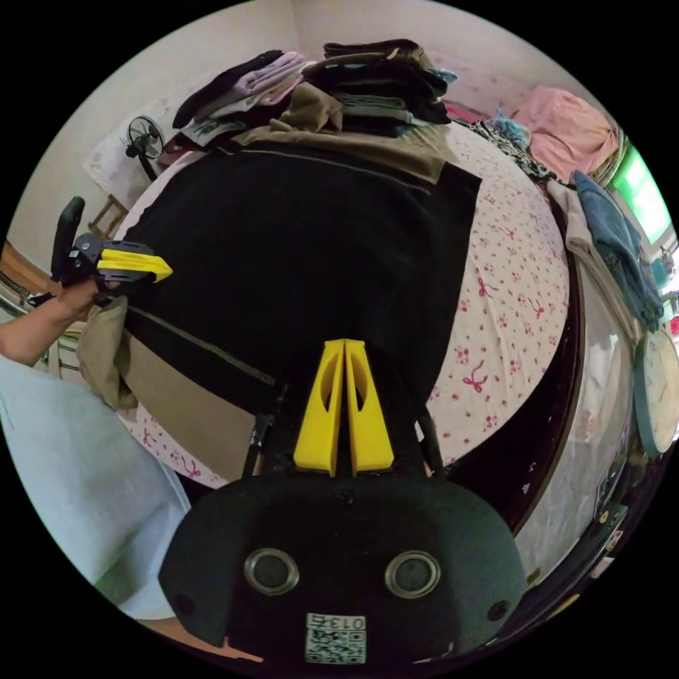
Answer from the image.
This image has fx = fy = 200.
How far back from the lens is point (431, 351)? Answer in centimetres.
17.8 centimetres
which is nearer, point (406, 182) or point (223, 362)
Point (223, 362)
Please tell me the depth of point (463, 262) as seen from the camera. Answer in centimetres.
19.8 centimetres
Next, the distance between point (431, 351) and point (332, 294). Answer in centimetres.
11.2 centimetres
camera to point (204, 291) distance pls
Answer in centimetres.
20.7 centimetres
Point (329, 253) is how far from the camera? Answer in centimetres.
20.3 centimetres
How far away does point (332, 294) sit from the point where this was shot? Answer in centimetres.
19.1 centimetres
